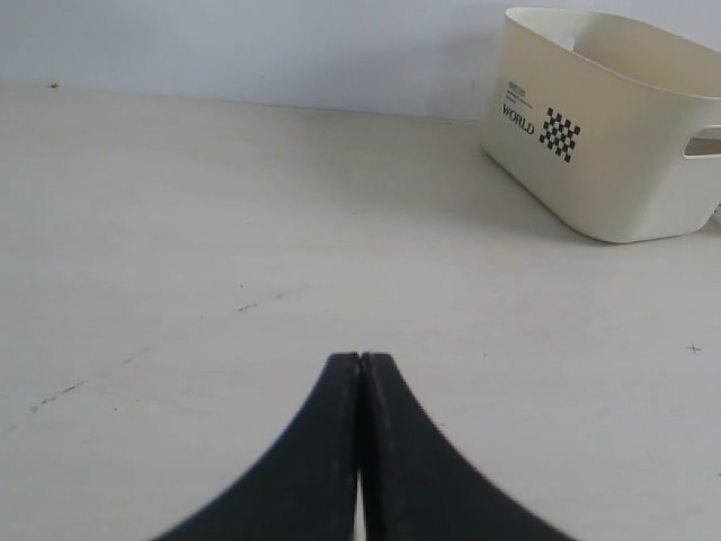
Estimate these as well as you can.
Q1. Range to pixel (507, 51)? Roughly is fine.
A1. approx. 21 in

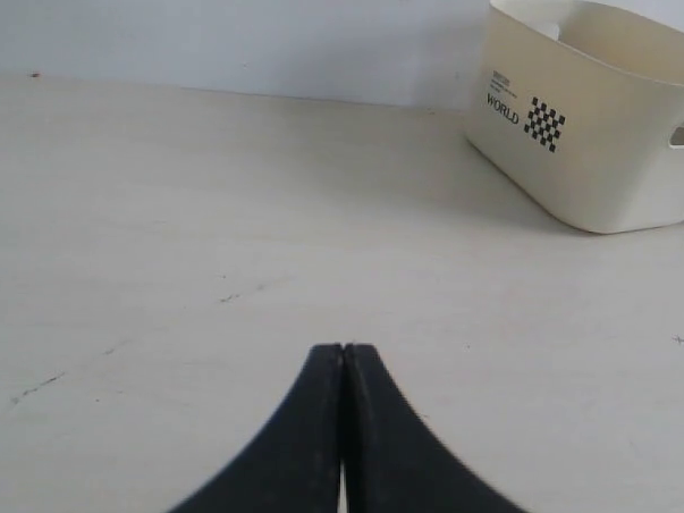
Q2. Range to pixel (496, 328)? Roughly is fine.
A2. approx. 15 in

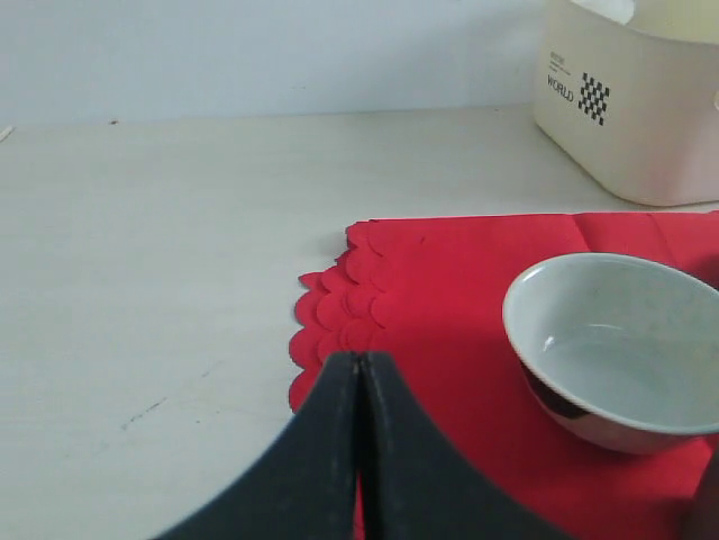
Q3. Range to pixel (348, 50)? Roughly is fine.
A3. approx. 24 in

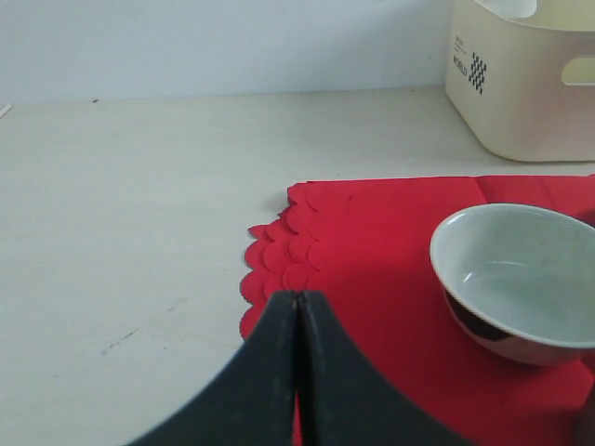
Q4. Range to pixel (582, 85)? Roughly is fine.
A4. approx. 16 in

